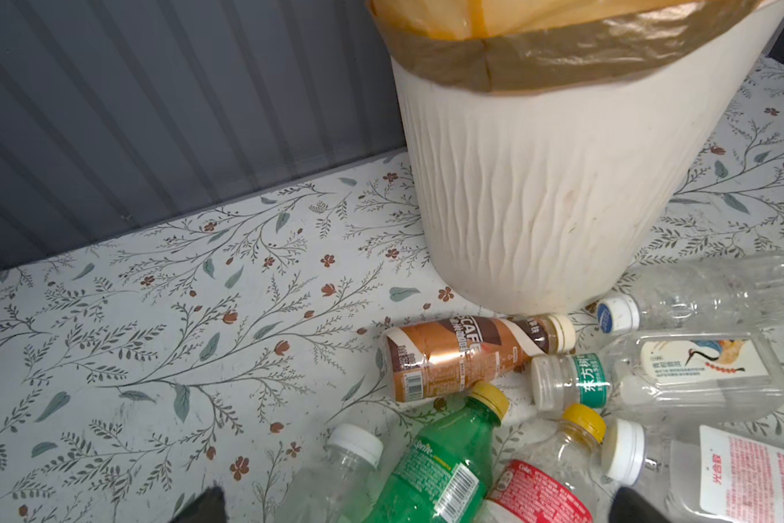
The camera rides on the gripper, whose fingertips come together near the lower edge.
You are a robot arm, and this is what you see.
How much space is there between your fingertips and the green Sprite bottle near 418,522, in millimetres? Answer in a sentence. The separation between the fingertips and the green Sprite bottle near 418,522 measures 164 mm.
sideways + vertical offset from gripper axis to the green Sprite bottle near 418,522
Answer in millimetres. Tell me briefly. Move 4 mm to the right and 136 mm down.
